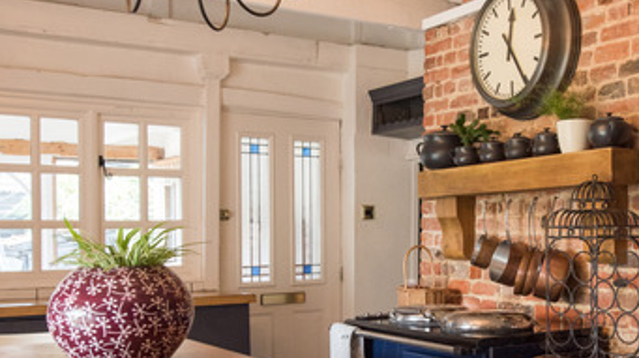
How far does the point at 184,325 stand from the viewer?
7.56 feet

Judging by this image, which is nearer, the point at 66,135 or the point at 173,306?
the point at 173,306

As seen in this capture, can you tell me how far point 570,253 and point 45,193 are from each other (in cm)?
345

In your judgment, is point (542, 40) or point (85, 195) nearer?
point (542, 40)

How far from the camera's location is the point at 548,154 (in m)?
3.44

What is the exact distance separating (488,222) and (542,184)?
2.31 feet

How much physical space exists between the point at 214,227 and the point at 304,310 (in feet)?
3.10

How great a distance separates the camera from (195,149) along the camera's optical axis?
19.6 ft

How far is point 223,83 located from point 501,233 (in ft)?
9.04

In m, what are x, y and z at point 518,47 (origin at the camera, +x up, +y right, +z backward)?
(0.60, 0.92, -3.82)

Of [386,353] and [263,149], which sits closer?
[386,353]

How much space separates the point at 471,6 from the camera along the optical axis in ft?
13.8

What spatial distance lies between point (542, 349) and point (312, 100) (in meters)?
3.57

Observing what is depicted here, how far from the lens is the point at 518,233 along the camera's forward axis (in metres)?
3.86

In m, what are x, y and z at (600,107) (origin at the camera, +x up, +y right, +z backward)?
(0.31, 1.19, -3.43)

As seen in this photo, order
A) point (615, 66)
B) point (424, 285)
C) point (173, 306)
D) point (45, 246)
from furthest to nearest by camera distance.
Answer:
1. point (45, 246)
2. point (424, 285)
3. point (615, 66)
4. point (173, 306)

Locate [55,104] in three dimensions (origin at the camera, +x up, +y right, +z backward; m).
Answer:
(0.45, -1.61, -5.55)

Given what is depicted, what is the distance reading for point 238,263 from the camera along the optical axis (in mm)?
6048

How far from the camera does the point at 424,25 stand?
4.60 metres

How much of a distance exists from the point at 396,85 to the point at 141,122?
5.74 feet

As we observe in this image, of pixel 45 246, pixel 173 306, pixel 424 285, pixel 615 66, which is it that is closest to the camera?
pixel 173 306

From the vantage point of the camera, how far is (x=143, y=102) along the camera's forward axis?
579cm

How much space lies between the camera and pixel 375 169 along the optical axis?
21.3 feet
